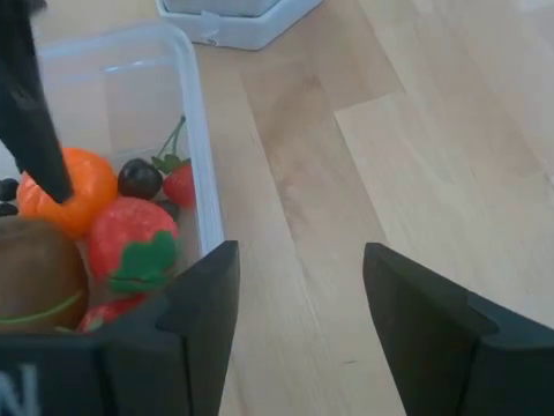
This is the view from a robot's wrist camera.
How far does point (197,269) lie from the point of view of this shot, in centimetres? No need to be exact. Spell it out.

nine centimetres

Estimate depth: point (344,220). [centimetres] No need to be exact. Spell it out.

twenty centimetres

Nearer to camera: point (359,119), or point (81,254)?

point (81,254)

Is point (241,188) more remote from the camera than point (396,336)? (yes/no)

yes

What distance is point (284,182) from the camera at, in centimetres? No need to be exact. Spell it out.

twenty-two centimetres

